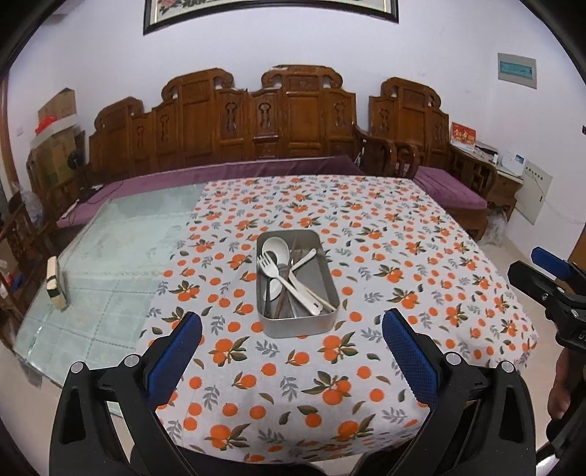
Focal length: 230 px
The image puts the orange-print tablecloth near <403, 256> at a depth of 47 cm.
The distance from the camera to the metal tin near <296, 281> is 39 cm.
The camera is separated from pixel <105, 256> by 48 cm.
